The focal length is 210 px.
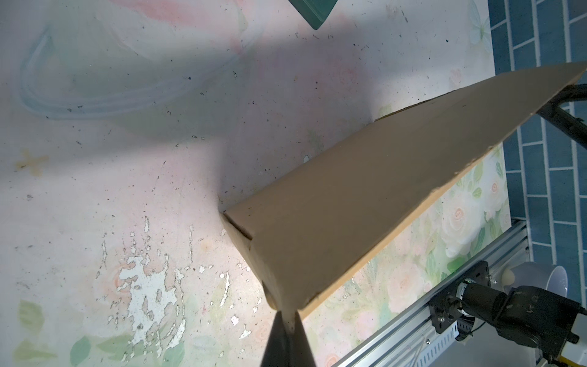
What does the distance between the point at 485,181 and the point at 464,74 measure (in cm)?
23.2

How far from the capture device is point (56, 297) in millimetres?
203

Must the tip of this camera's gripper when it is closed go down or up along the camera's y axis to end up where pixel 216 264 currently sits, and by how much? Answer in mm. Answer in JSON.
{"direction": "down", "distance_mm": 23}

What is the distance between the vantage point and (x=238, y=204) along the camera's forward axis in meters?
0.258

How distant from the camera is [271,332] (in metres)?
0.080

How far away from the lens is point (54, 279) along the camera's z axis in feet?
0.661

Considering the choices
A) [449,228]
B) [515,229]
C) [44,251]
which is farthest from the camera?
[515,229]

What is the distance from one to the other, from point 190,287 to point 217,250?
0.051 metres

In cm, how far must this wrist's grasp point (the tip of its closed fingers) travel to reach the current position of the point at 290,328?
1.5

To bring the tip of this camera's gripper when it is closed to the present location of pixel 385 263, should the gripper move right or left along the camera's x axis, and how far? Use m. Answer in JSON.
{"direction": "right", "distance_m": 0.182}

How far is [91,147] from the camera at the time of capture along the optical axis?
0.684ft

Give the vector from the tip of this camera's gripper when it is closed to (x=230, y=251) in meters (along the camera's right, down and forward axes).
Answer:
(-0.069, 0.010, 0.171)

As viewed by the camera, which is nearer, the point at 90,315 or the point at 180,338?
the point at 90,315

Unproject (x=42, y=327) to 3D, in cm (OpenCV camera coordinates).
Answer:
(-23.8, 11.4, 20.0)

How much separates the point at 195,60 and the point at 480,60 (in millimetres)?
599

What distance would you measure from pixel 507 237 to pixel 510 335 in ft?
0.965

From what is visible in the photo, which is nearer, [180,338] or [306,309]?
[306,309]

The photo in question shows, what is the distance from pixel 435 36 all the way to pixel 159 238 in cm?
57.5

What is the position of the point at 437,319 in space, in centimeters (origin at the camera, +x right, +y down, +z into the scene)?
(31.0, 22.5, 41.7)

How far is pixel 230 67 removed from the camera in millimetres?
257

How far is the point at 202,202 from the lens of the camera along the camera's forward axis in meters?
0.250

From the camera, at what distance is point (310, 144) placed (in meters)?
0.302

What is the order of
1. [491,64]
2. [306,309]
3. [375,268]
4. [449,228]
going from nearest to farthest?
[306,309], [375,268], [449,228], [491,64]

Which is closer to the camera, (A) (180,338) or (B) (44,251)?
(B) (44,251)

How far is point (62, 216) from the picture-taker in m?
0.202

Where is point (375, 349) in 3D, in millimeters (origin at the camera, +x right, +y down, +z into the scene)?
(162, 248, 367)

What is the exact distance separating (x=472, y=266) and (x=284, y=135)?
52.7cm
